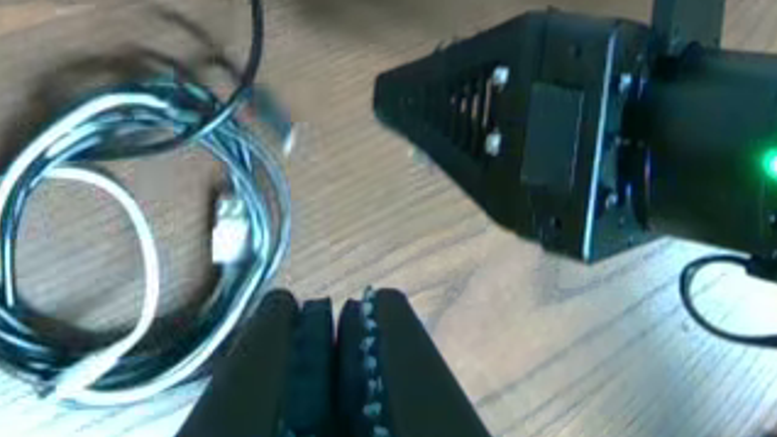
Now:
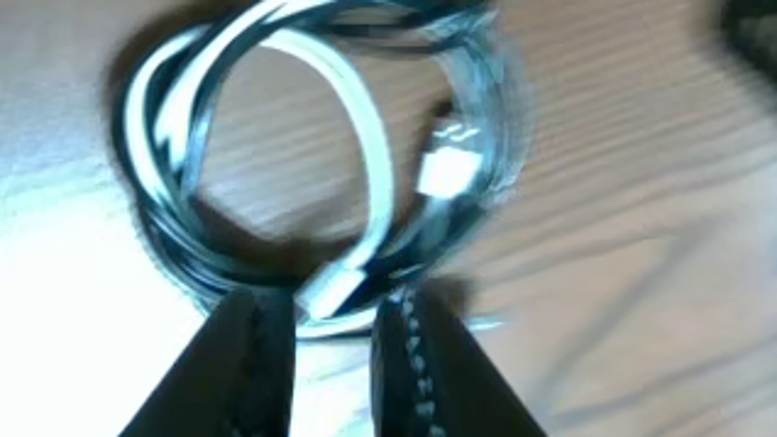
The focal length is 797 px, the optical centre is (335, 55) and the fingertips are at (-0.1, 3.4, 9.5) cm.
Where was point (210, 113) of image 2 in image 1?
[12, 239]
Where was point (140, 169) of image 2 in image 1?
out of view
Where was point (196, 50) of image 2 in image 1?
out of view
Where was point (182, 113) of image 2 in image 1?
out of view
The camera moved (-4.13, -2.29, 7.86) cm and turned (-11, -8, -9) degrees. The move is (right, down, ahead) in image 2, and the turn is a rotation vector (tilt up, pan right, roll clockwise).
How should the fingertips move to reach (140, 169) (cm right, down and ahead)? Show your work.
Same point in image 1: out of view, so can't triangulate
Depth ≈ 22.6 cm
Right of the camera = (x − centre x) × depth ÷ focal length = (140 − 335) × 22.6 ÷ 797 = -5.5 cm
Down from the camera = (y − centre y) × depth ÷ focal length = (169 − 55) × 22.6 ÷ 797 = 3.2 cm
Offset = (right, down, depth) − fingertips = (-5.5, 3.2, 22.6) − (-0.1, 3.4, 9.5) = (-5.4, -0.2, 13.1) cm
Would closing now pinch that exact spot? no
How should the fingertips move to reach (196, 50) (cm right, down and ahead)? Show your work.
Same point in image 1: out of view, so can't triangulate
Depth ≈ 22.7 cm
Right of the camera = (x − centre x) × depth ÷ focal length = (196 − 335) × 22.7 ÷ 797 = -4.0 cm
Down from the camera = (y − centre y) × depth ÷ focal length = (50 − 55) × 22.7 ÷ 797 = -0.1 cm
Offset = (right, down, depth) − fingertips = (-4.0, -0.1, 22.7) − (-0.1, 3.4, 9.5) = (-3.9, -3.5, 13.2) cm
Would closing now pinch that exact spot? no
